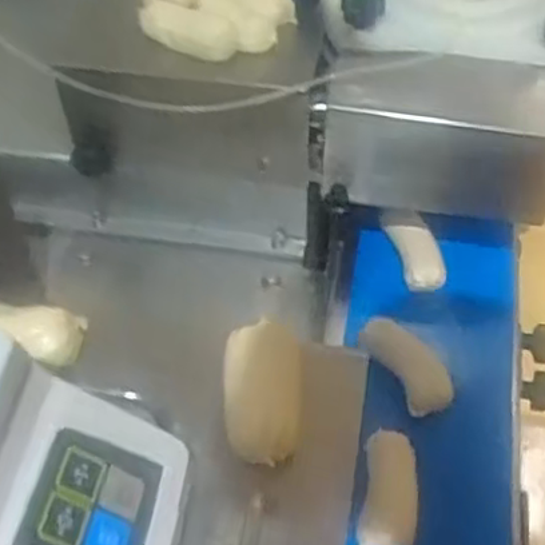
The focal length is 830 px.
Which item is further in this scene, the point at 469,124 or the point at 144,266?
the point at 144,266

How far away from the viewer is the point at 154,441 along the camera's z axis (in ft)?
1.37

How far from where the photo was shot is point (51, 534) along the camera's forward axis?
374mm

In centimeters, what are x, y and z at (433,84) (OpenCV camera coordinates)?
(13.2, -15.4, 67.0)

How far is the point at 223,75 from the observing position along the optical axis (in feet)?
2.27

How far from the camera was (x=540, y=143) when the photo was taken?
64.7cm

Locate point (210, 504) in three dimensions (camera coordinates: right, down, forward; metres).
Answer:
(-0.033, 0.125, 0.453)

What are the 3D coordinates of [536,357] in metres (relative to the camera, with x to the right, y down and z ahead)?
(0.260, 0.084, 0.806)

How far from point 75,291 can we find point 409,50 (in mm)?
415

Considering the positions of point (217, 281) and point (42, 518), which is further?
point (217, 281)

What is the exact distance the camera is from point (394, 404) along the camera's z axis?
688 millimetres

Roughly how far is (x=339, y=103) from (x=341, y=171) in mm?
70

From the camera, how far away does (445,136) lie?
0.66 meters

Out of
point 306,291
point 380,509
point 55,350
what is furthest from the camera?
point 306,291

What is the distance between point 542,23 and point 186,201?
370 millimetres

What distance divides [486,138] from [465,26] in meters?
0.12

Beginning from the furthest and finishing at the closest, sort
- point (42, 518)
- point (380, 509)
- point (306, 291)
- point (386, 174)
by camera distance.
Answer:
point (306, 291), point (386, 174), point (380, 509), point (42, 518)

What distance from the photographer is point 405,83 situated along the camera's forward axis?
2.209 feet

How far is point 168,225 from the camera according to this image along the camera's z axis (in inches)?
33.11

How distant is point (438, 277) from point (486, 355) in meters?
0.10

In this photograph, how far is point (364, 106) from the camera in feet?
2.12

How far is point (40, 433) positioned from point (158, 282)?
48.4 cm

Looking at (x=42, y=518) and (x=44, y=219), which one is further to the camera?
(x=44, y=219)
